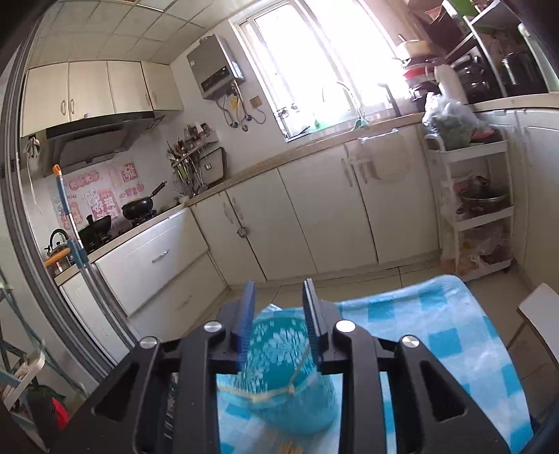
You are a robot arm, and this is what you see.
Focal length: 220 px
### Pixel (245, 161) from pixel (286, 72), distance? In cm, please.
about 81.3 cm

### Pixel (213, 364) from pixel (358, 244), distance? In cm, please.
about 111.2 cm

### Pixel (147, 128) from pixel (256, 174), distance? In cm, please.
about 109.9 cm

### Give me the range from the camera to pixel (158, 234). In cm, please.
about 111.5 cm

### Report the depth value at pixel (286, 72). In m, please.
about 1.328 m

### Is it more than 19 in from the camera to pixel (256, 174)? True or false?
true

